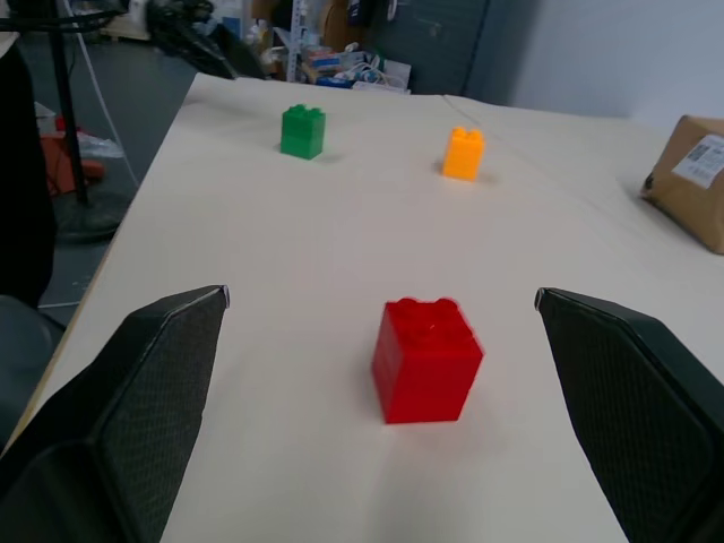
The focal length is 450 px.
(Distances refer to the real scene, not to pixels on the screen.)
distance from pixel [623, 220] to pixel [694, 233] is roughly 2.2 inches
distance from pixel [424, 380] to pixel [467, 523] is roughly 1.9 inches
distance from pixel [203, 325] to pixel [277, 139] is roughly 15.1 inches
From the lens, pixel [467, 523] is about 5.8 inches away.
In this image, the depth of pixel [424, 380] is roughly 6.6 inches.
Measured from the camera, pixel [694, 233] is 15.2 inches away.
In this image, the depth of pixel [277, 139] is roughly 17.4 inches.
